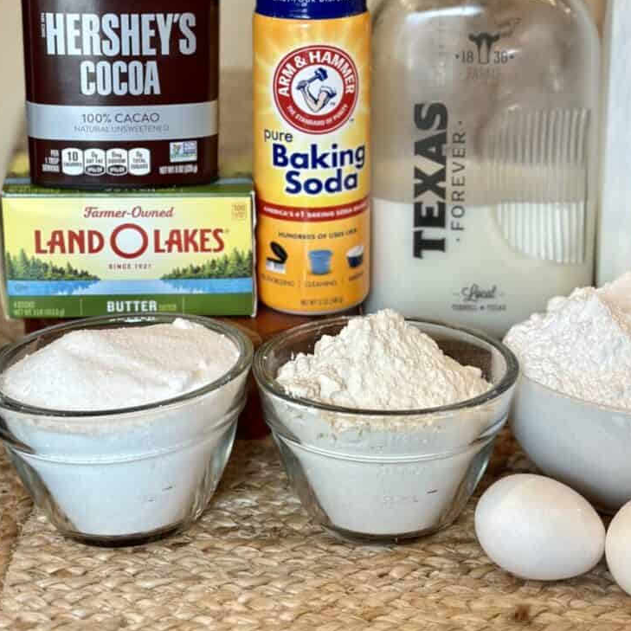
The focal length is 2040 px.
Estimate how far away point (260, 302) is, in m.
1.08
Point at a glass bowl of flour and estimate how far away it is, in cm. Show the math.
Location: (119, 419)
Edges: (3, 442), (245, 395)
Apparent span = sqrt((245 - 3)**2 + (442 - 395)**2) = 247 px
True span ~ 11.6 cm
Distance = focal length * true span / apparent span = 2040 * 11.6 / 247 = 95.8 cm
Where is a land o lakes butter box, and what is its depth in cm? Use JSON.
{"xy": [127, 249], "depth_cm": 104.0}
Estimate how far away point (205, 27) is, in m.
1.03
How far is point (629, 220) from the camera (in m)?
1.09
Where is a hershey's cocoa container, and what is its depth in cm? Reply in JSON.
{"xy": [121, 67], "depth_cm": 102.3}
